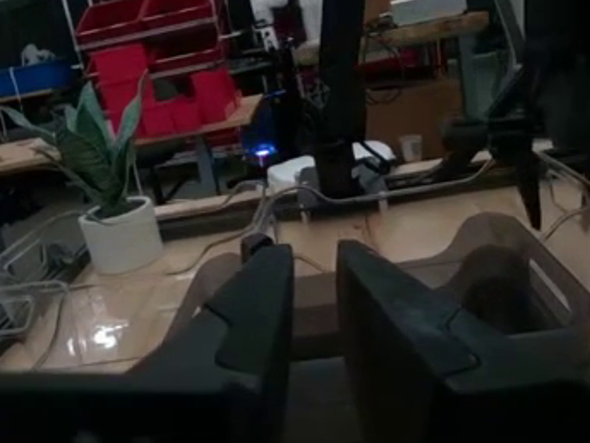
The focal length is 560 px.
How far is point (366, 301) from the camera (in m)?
0.085
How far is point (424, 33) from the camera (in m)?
2.267
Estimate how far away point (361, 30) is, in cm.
64.9
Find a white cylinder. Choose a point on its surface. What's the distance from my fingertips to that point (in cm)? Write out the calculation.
Where the fingertips would meet: at (324, 271), depth ≈ 11.0 cm
White cylinder: at (122, 237), depth ≈ 73.0 cm
Ahead = object depth - fingertip depth = 73.0 - 11.0 = 62.0 cm
Right of the fingertips ≈ -20.8 cm
Down from the fingertips ≈ 6.5 cm
Total distance = √(ahead² + right² + down²) = √(62.0² + (-20.8)² + 6.5²) = 65.7 cm
